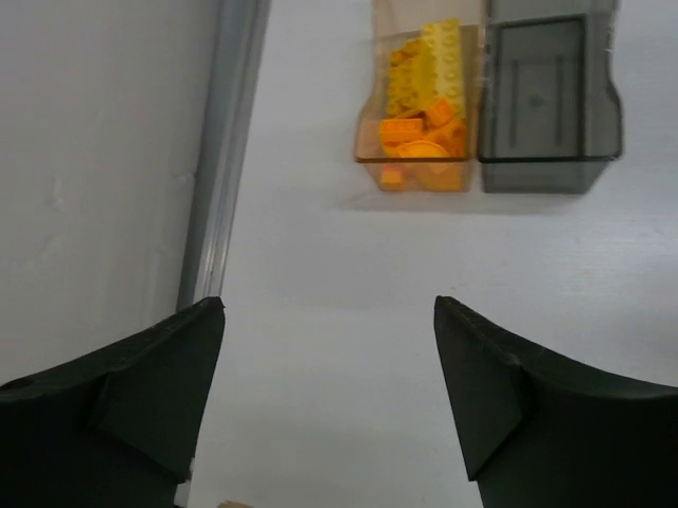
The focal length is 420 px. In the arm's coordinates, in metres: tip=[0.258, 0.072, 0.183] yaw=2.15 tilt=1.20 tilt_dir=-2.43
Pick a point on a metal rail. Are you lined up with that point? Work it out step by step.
Metal rail: at (218, 192)
Going straight down, the gripper lands at: (407, 343)
Gap right in the image ~ -0.198 m
Gap up in the image ~ 0.167 m
Image right, in the arm's axes = (cos(yaw), sin(yaw)) = (cos(2.15), sin(2.15)) = (-0.547, 0.837)
Image up, in the arm's axes = (-sin(yaw), cos(yaw)) = (-0.837, -0.547)
Move = gap right * image right + gap up * image up = -0.198 * (-0.547, 0.837) + 0.167 * (-0.837, -0.547) = (-0.031, -0.257) m
New position = tip + move = (0.258, 0.072) + (-0.031, -0.257) = (0.227, -0.185) m
Length of the move = sqrt((-0.031)**2 + (-0.257)**2) = 0.259 m
Lined up (within 0.02 m)? 0.259 >= 0.02, so no
